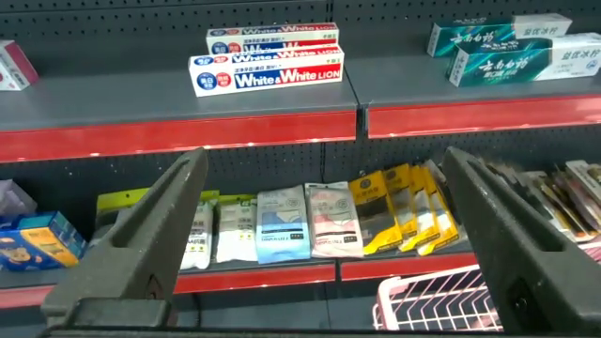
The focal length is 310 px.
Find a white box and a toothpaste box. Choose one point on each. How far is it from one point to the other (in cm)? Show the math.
White box: pixel (17, 71), depth ≈ 44.9 cm
Toothpaste box: pixel (245, 38), depth ≈ 47.9 cm
Offset in the image plane ≈ 33.1 cm
Depth offset = 47.9 − 44.9 = 3.0 cm
Distance = √(offset in the image plane² + depth offset²) = √(33.1² + 3.0²) = 33.2 cm
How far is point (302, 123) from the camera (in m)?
0.392
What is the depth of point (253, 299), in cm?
100.6
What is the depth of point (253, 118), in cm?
38.6
